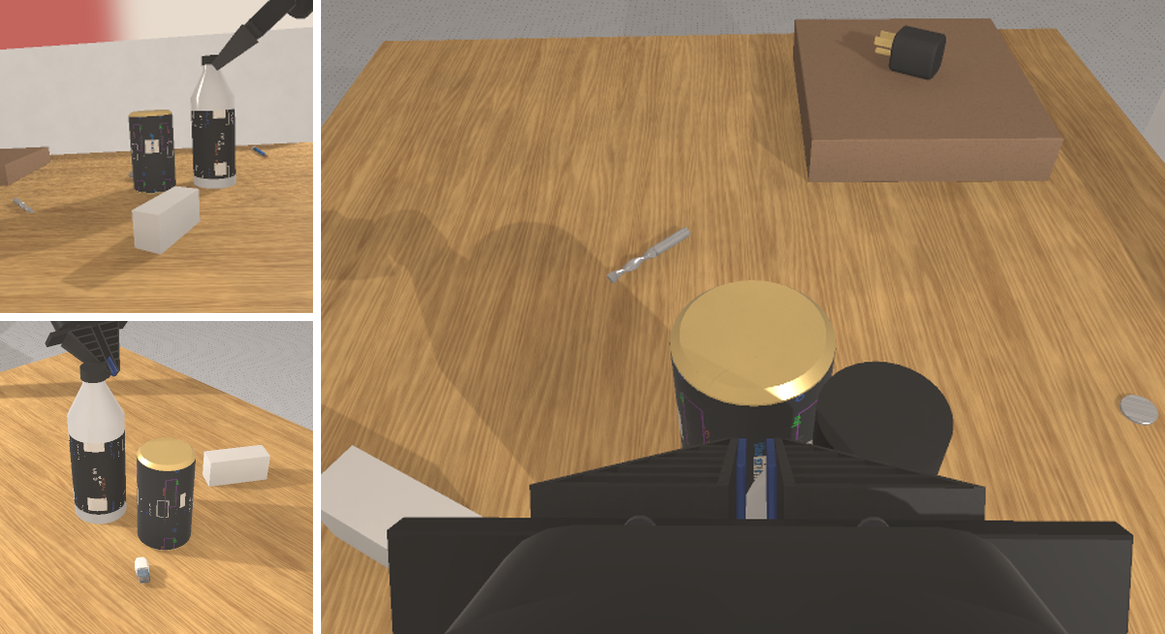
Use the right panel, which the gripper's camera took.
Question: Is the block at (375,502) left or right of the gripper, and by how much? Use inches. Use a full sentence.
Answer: Centering the tool tip on the block at (375,502) calls for a sideways translation of 7 inches to the left.

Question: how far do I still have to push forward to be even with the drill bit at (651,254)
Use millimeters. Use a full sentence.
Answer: The axial distance from the jaws to the drill bit at (651,254) is 323 millimeters.

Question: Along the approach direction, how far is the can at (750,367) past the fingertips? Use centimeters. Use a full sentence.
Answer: Counting only the direction the gripper points, the can at (750,367) is ahead of the jaw tips by 10 centimeters.

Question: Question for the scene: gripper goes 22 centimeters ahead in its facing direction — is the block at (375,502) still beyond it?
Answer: no

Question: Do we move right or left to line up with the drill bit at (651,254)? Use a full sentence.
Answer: To reach the drill bit at (651,254), the hand has to go left.

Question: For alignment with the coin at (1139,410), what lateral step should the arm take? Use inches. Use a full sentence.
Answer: To line the gripper up with the coin at (1139,410), it needs to move 9 inches to the right.

